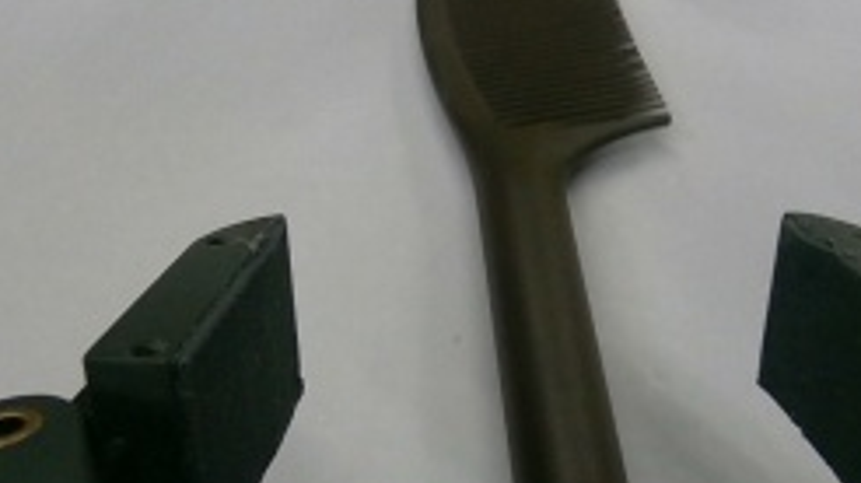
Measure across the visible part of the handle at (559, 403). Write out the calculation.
Actual size ~ 1.8 cm
Edge pixels: (507, 410), (608, 397)
Size in the image = sqrt((608 - 507)**2 + (410 - 397)**2) = 102 px
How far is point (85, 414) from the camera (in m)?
0.073
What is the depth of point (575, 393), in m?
0.131
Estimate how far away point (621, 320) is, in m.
0.150
